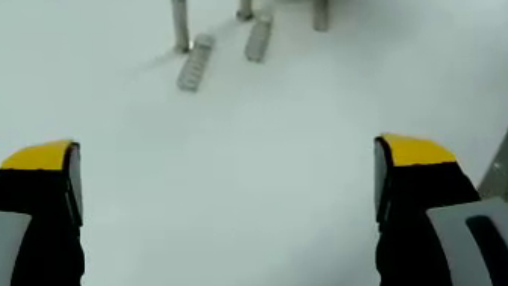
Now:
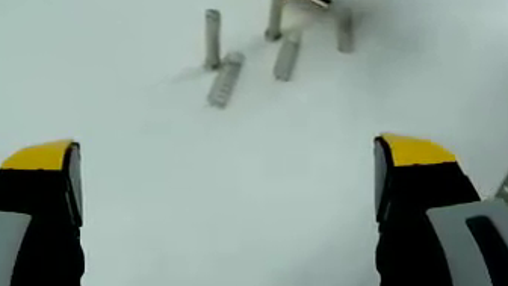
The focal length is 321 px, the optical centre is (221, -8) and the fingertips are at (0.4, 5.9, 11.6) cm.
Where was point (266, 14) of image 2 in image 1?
out of view
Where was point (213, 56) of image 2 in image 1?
[183, 40]
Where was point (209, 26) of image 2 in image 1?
[176, 8]
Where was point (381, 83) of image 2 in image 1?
[361, 64]
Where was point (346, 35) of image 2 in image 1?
[322, 14]
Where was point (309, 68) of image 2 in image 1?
[283, 49]
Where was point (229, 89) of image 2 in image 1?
[200, 72]
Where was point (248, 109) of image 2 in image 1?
[221, 93]
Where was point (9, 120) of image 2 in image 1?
out of view
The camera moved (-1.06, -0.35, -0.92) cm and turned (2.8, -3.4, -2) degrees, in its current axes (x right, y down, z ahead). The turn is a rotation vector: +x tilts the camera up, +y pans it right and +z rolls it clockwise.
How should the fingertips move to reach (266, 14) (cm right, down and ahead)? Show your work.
Same point in image 1: out of view, so can't triangulate
Depth: about 34.5 cm
Right of the camera = (x - centre x) * depth / focal length = (266 - 221) * 34.5 / 321 = 4.8 cm
Down from the camera = (y - centre y) * depth / focal length = (14 - (-8)) * 34.5 / 321 = 2.4 cm
Offset = (right, down, depth) - fingertips = (4.8, 2.4, 34.5) - (0.4, 5.9, 11.6) = (4.4, -3.5, 22.9) cm
Is that point where the fingertips would close? no
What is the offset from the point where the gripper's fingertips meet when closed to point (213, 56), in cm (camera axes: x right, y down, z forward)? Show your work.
Same point in image 1: (183, 40)
Lens distortion: small
Corrected for the turn = (183, 40) rotated by (-2.8, 3.4, 2) degrees = (200, 55)
Parallax in x = 200 - 213 = -13 px
Pixels from centre = 200 - 221 = -21 px
Depth = (focal length * move right - pixels from centre * move ahead) / parallax = (321 * (-1.06) - (-21) * (-0.92)) / (-13) = (-340.26 - 19.32) / (-13) = -359.58 / (-13) = 27.7 cm
Right of the camera = (x - centre x) * depth / focal length = (213 - 221) * 27.7 / 321 = -0.7 cm
Down from the camera = (y - centre y) * depth / focal length = (56 - (-8)) * 27.7 / 321 = 5.5 cm
Offset = (right, down, depth) - fingertips = (-0.7, 5.5, 27.7) - (0.4, 5.9, 11.6) = (-1.1, -0.4, 16.1) cm
Is that point where the fingertips would close? no
